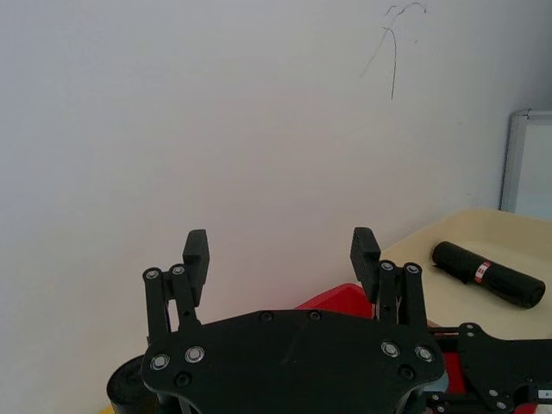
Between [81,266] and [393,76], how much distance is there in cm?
50.1

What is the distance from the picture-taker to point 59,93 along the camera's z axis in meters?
0.299

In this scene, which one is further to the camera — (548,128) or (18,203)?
(548,128)

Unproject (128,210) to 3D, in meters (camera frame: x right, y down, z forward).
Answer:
(-0.156, 0.002, 0.359)

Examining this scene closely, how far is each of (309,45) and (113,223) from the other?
0.316 m

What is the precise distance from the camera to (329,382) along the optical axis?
9.6 centimetres

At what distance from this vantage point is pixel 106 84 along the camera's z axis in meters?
0.317

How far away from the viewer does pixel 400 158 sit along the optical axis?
0.597m

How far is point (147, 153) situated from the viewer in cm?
35.6

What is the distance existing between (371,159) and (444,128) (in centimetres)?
20.1

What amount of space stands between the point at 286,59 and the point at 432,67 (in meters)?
0.306

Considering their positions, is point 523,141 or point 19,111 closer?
point 19,111

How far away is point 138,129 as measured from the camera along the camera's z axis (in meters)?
0.344

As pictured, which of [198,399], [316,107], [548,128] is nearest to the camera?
[198,399]

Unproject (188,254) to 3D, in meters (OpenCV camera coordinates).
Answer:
(-0.042, 0.022, 0.164)

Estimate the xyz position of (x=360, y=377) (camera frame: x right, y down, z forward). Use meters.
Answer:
(0.025, 0.049, 0.098)

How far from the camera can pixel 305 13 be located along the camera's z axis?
410 millimetres

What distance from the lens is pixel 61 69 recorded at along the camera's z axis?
29.6 centimetres

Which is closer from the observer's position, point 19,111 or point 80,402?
point 19,111

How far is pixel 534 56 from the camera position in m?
0.767

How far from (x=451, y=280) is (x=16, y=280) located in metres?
0.664

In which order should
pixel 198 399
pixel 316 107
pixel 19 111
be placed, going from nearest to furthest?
pixel 198 399 → pixel 19 111 → pixel 316 107

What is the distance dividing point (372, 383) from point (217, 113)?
34.3cm
